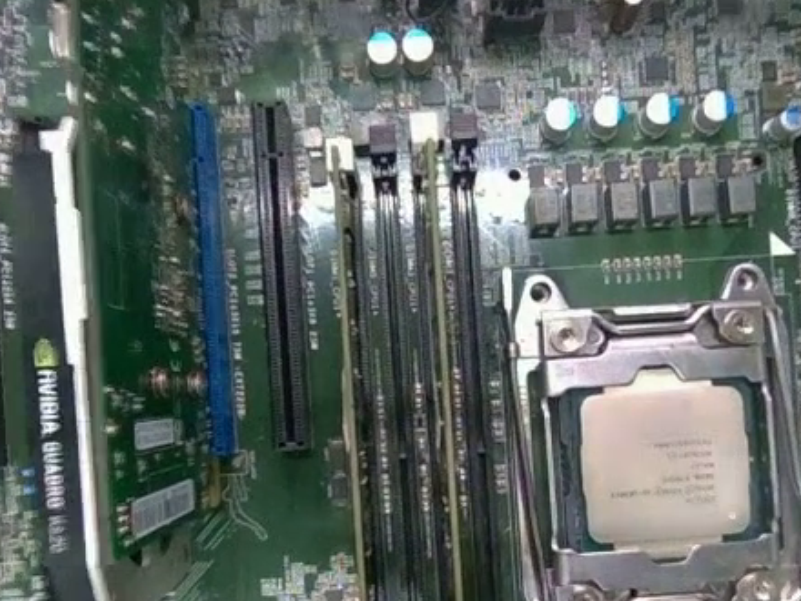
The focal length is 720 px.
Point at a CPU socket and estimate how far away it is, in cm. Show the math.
Position in the image: (665, 505)
Endpoints: (511, 469), (800, 446)
Size in the image = sqrt((800 - 511)^2 + (469 - 446)^2) = 290 px
Physical size ≈ 7.7 cm
Distance from the camera = focal length * physical size / size in the image = 720 * 7.7 / 290 = 19.1 cm
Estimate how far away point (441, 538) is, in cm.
19.1
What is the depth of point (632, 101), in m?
0.194
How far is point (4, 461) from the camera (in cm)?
19.1
